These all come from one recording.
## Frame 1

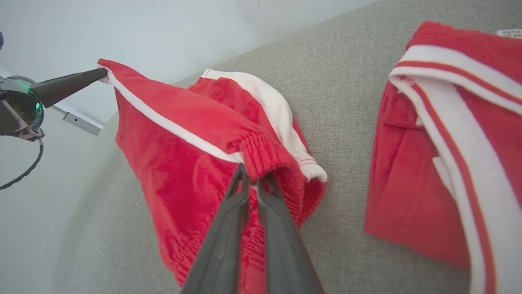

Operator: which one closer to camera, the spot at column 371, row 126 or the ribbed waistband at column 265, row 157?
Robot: Going with the ribbed waistband at column 265, row 157.
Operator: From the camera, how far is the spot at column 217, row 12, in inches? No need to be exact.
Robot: Roughly 17 inches.
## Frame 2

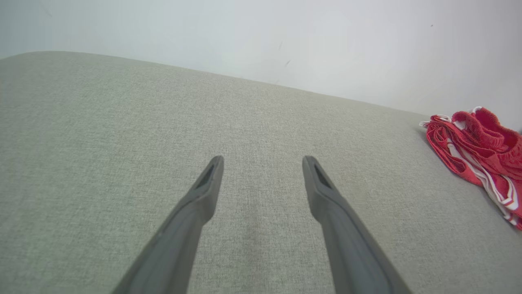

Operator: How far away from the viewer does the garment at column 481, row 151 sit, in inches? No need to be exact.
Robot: 11 inches or so.
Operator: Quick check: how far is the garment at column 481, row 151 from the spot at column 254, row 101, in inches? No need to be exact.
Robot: Around 14 inches, point to point.
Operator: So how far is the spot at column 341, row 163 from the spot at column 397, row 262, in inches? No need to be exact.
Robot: Close to 4 inches.
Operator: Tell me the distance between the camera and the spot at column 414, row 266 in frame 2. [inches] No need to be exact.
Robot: Close to 7 inches.
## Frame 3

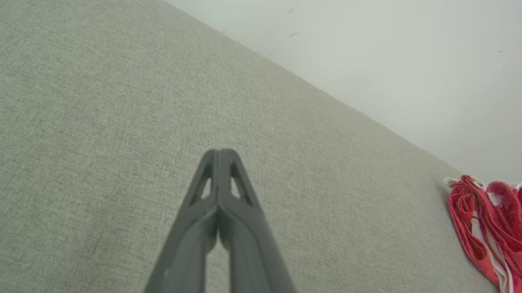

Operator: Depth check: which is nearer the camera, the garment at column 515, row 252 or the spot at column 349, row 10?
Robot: The nearer one is the garment at column 515, row 252.
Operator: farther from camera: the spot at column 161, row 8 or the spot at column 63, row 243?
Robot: The spot at column 161, row 8 is deeper.
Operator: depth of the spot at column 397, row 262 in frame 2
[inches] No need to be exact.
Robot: Depth: 7 inches.
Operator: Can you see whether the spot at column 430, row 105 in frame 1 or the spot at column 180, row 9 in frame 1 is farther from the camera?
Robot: That's the spot at column 180, row 9 in frame 1.
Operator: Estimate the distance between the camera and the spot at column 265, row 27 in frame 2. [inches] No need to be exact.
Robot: Estimated at 19 inches.
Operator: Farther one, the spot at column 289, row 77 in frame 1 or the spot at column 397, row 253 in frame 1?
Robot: It would be the spot at column 289, row 77 in frame 1.
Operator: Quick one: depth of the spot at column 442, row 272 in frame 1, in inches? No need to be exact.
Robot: The depth is 4 inches.
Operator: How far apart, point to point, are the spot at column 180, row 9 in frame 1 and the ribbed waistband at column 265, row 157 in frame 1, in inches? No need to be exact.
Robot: It's about 20 inches.
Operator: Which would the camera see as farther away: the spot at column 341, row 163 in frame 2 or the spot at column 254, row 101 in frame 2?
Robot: I think the spot at column 254, row 101 in frame 2.
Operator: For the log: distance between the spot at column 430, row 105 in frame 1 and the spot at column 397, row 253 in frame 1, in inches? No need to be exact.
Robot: 3 inches
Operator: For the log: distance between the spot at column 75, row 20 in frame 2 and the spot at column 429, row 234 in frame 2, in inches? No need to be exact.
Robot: 29 inches
